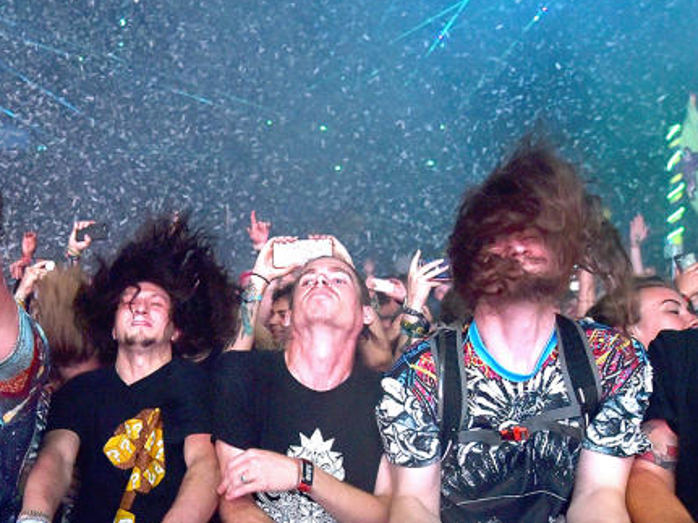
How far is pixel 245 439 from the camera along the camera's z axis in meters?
2.05

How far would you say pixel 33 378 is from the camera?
195 centimetres

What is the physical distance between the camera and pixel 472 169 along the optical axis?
9880 millimetres

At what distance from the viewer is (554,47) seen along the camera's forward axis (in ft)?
32.3

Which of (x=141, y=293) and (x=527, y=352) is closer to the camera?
(x=527, y=352)

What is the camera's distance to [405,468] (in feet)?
5.87

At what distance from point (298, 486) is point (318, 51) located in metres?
8.02

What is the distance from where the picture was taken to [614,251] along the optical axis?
3.14 metres

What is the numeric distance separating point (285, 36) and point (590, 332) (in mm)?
7823

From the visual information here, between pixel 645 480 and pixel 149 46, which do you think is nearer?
pixel 645 480

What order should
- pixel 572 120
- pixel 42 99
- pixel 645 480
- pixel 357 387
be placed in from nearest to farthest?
pixel 645 480
pixel 357 387
pixel 42 99
pixel 572 120

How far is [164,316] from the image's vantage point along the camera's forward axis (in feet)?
7.82

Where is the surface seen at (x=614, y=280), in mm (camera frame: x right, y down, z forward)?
(1024, 78, 3355)

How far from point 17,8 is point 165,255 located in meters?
7.08

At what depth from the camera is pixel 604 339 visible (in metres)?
1.97

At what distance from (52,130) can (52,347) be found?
22.1 ft

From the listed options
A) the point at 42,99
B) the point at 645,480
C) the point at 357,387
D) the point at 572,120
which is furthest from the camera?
the point at 572,120

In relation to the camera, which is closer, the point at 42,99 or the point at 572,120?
the point at 42,99

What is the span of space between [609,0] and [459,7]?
1.66 m

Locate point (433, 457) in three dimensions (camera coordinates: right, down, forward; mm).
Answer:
(176, 427, 1797)

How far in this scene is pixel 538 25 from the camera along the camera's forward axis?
31.6 ft

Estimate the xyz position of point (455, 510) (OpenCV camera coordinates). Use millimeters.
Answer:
(230, 554, 1837)

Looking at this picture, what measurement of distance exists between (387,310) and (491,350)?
179 inches
